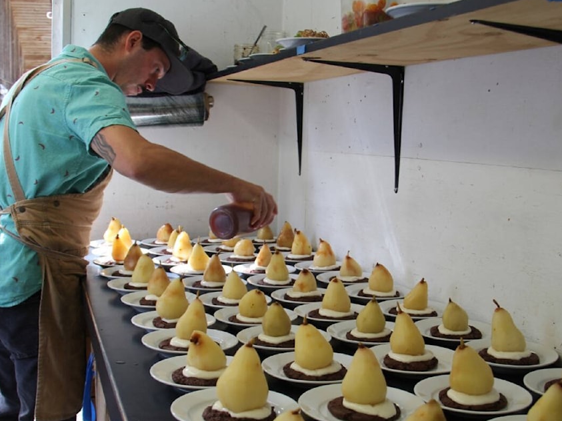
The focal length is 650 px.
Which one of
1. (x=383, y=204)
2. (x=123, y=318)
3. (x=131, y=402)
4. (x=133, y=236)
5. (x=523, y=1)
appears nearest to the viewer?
(x=523, y=1)

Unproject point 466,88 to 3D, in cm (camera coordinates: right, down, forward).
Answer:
(49, -33, 174)

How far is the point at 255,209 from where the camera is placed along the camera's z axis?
5.35 ft

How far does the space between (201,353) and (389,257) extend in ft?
3.27

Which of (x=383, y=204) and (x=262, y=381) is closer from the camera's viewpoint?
(x=262, y=381)

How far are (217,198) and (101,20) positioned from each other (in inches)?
36.9

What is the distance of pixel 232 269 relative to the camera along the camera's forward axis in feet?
6.85

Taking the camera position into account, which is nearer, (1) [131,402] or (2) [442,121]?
(1) [131,402]

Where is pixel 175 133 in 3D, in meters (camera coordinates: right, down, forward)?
(-0.48, -0.35, 2.97)

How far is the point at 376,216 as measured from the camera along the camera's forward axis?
2205mm

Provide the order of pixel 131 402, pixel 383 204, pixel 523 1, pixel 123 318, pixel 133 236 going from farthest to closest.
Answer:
pixel 133 236 > pixel 383 204 > pixel 123 318 > pixel 131 402 > pixel 523 1

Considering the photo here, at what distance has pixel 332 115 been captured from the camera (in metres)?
2.52

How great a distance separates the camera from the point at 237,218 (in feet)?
5.18

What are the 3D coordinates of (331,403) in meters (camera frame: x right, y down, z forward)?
(0.09, 0.35, 1.17)

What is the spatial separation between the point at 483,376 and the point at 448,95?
0.91 meters

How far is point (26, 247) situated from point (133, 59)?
24.9 inches

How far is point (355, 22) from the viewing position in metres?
1.65

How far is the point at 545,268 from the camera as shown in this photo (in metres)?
1.48

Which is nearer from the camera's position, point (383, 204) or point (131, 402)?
point (131, 402)

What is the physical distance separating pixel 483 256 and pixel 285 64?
0.88 m

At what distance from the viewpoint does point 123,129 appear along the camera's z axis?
144 cm

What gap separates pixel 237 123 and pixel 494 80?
161 centimetres

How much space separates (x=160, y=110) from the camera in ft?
9.44
